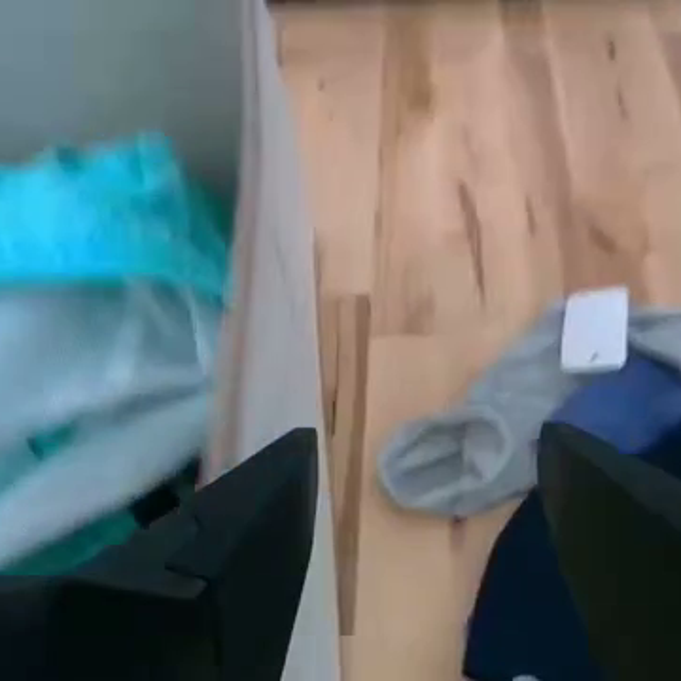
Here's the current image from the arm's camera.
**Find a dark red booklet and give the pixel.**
I don't see the dark red booklet anywhere in the frame.

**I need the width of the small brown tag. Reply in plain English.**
I can't tell, because I don't see any small brown tag.

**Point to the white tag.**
(594,331)

